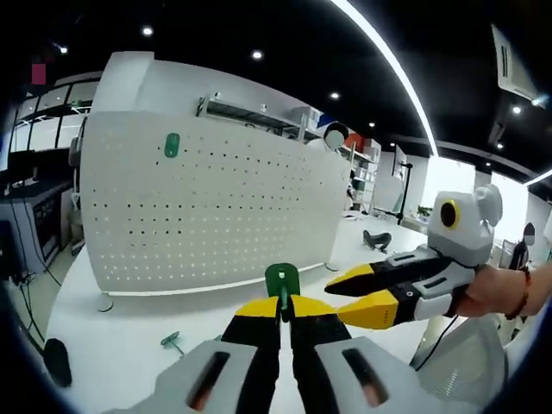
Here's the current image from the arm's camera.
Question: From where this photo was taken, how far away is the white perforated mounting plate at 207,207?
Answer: 33.8 cm

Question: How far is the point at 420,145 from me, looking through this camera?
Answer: 413.2 cm

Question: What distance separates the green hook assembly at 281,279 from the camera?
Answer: 13.1 cm

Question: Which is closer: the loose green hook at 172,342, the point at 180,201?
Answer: The loose green hook at 172,342

